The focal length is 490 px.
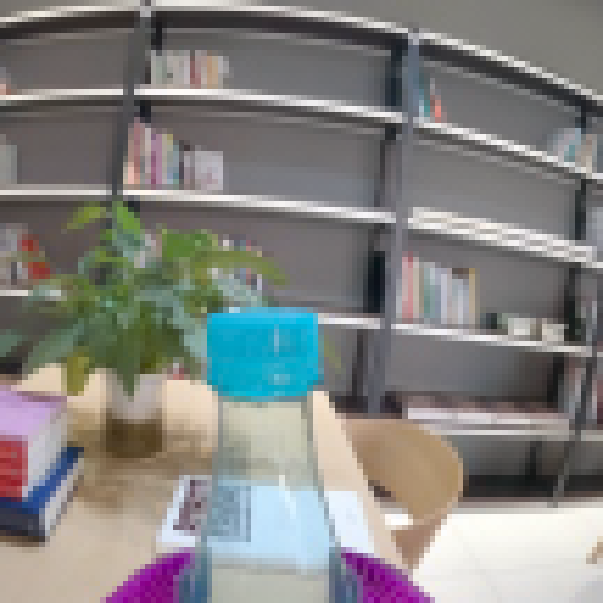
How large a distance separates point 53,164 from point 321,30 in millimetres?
1337

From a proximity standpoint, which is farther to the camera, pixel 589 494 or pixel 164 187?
pixel 589 494

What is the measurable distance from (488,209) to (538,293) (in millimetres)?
500

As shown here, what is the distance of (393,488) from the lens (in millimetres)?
998

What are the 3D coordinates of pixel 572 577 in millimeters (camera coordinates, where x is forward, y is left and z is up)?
(1513, -1139, -1072)

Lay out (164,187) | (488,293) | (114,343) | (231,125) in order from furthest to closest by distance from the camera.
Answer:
(488,293), (231,125), (164,187), (114,343)

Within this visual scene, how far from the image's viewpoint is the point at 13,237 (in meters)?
1.828

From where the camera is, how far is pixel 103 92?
1.713m

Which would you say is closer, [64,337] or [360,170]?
[64,337]

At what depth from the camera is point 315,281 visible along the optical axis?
2156 millimetres

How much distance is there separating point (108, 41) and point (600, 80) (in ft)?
8.518

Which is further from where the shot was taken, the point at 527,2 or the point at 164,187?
the point at 527,2

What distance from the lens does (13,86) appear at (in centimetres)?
190.1

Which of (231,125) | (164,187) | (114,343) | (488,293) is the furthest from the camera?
(488,293)

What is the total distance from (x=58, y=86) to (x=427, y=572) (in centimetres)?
262.0

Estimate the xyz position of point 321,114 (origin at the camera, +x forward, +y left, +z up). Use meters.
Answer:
(1.928, -0.090, 0.781)

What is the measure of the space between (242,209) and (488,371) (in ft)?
4.660

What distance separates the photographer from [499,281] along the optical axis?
7.291ft

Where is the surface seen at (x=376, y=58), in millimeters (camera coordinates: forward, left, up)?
(2066, -366, 1143)

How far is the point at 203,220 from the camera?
2073mm

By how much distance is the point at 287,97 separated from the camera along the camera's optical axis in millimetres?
1771

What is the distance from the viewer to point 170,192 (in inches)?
70.65

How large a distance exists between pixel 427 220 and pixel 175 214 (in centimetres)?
105.6
